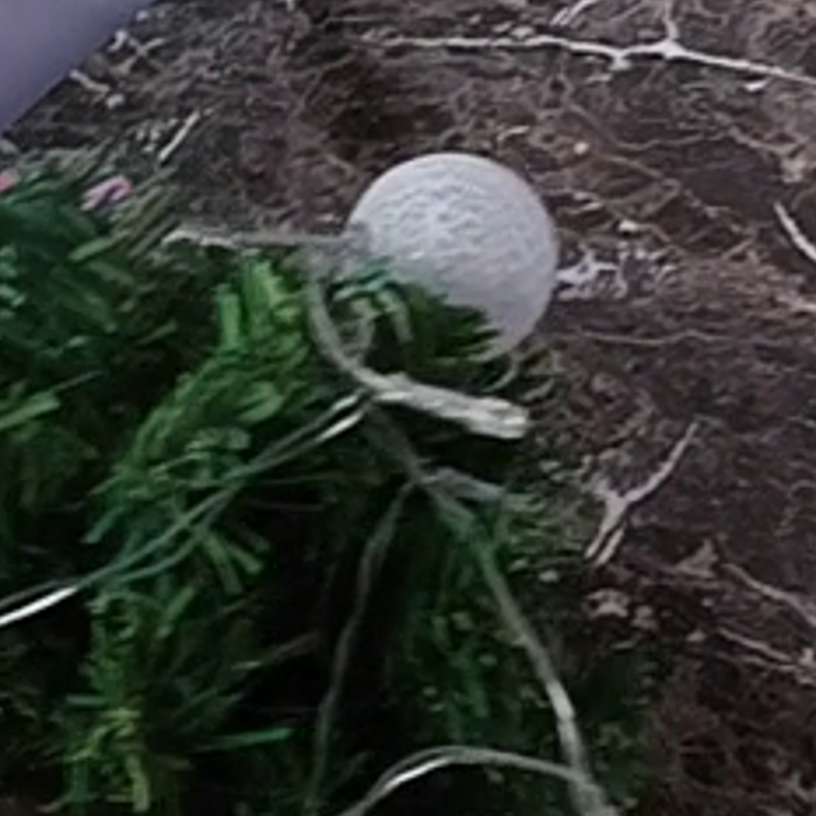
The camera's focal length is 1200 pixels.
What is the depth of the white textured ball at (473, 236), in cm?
27.8
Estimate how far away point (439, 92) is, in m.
0.637
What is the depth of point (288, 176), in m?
0.621
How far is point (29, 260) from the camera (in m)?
0.198
